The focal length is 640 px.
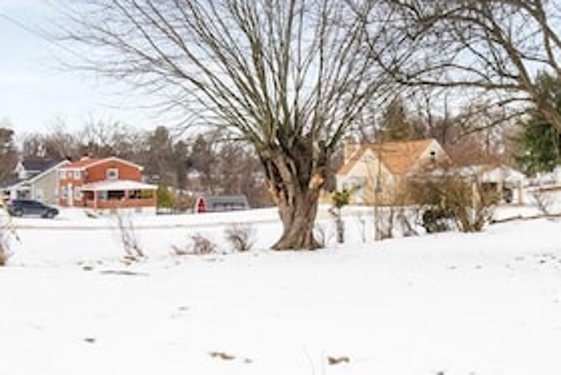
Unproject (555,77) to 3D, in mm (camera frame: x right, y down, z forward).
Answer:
(4526, -1815, 10018)

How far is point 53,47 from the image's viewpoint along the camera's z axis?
481 inches

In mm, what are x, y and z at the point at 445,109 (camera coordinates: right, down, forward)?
(2866, -1347, 10785)

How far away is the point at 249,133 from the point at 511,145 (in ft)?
54.0

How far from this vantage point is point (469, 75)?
9787mm

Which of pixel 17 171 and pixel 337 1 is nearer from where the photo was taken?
pixel 337 1

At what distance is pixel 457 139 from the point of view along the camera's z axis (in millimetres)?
10651

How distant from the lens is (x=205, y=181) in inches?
2255

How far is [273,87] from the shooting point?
11.7 meters

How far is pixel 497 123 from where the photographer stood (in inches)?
392

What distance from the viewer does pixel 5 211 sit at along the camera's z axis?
42.8 feet

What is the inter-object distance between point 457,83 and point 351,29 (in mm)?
2241

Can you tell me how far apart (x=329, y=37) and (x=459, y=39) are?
2.80m

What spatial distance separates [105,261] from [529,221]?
1100 centimetres

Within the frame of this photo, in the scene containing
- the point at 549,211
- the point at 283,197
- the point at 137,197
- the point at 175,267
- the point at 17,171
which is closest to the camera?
the point at 175,267

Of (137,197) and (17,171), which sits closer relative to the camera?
(137,197)

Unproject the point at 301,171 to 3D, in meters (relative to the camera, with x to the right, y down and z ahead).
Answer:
(0.43, -0.29, 11.97)

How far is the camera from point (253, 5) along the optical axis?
11.5 meters

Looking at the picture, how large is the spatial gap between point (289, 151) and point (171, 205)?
35.5m

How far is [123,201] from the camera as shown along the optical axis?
50187mm

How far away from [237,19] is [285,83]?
136 cm

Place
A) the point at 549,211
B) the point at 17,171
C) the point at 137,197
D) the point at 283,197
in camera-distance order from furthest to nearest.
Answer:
the point at 17,171, the point at 137,197, the point at 549,211, the point at 283,197
